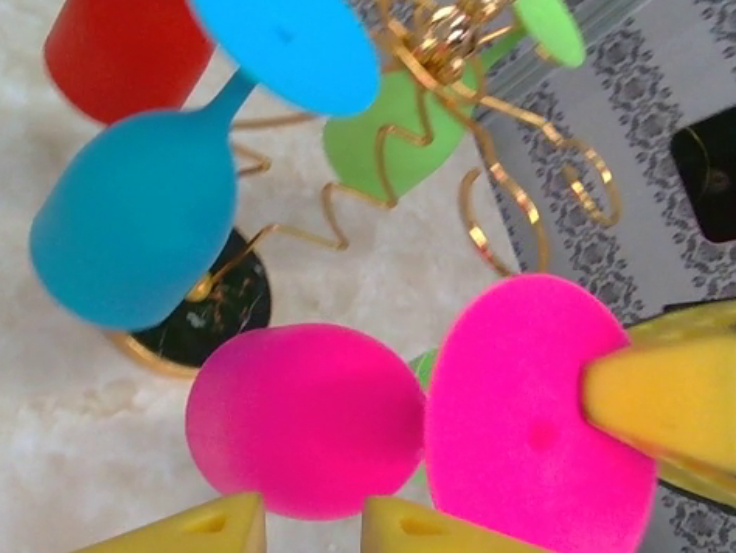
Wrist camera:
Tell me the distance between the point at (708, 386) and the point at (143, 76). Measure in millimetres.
292 millimetres

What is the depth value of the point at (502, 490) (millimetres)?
134 millimetres

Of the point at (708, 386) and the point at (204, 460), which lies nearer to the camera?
the point at (708, 386)

